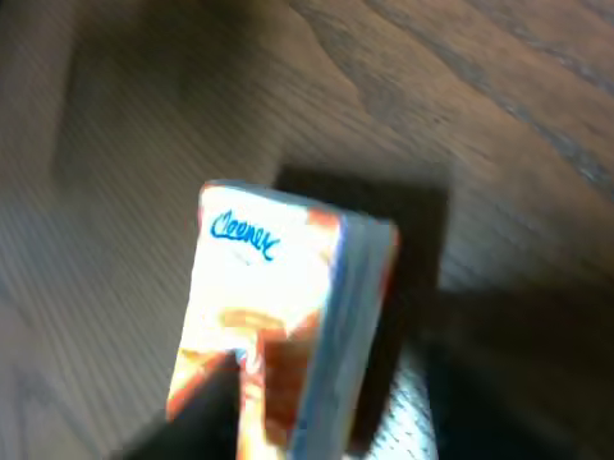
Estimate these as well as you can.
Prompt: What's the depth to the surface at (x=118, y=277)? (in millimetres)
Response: Depth: 178 millimetres.

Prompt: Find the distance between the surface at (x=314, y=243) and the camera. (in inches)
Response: Estimated at 3.4 inches.

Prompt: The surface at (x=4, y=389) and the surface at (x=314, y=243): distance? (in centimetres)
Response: About 23.8 centimetres.

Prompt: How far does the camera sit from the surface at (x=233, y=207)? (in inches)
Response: I'd say 3.9 inches.

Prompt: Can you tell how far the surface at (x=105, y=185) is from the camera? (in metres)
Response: About 0.186 metres from the camera.

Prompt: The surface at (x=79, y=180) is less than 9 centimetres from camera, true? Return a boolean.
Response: false

